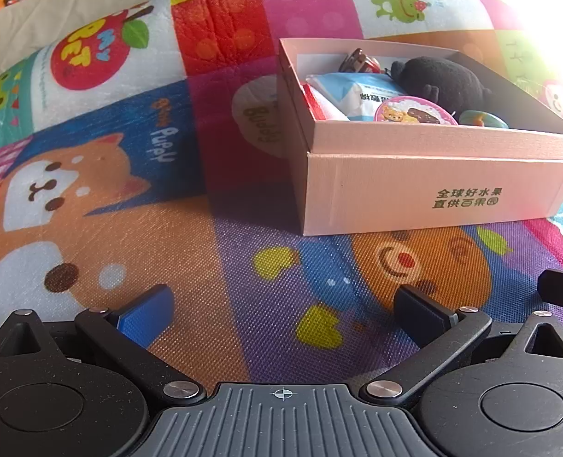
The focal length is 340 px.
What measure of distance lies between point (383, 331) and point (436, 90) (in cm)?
17.8

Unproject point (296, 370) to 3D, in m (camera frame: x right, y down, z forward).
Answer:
(0.006, 0.057, 0.131)

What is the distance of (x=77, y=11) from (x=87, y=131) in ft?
2.491

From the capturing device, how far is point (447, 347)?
0.256ft

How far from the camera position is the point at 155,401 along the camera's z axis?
6.3cm

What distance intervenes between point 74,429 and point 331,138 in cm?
14.4

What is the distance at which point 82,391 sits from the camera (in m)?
0.056

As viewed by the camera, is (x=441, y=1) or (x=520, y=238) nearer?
(x=520, y=238)

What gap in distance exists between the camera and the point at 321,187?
0.167 metres

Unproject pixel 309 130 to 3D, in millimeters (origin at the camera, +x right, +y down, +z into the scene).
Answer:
(13, -45, 154)

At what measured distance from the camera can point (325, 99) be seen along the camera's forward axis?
0.814 ft

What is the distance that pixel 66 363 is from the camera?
0.064m

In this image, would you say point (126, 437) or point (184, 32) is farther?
point (184, 32)

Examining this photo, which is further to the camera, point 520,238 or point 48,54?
point 48,54

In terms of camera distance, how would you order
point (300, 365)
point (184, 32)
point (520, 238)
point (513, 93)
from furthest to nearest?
point (184, 32) → point (513, 93) → point (520, 238) → point (300, 365)

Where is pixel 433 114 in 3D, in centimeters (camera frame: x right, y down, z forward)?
(9.2, -6.8, 18.5)

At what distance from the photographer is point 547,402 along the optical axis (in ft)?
0.156

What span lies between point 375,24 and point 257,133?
198 mm

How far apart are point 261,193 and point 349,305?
3.86 inches

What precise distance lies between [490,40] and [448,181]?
0.332 m

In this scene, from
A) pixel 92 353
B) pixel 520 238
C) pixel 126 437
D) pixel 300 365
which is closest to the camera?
pixel 126 437

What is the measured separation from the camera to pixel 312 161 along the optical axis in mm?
156

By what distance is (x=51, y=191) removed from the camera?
0.224 m
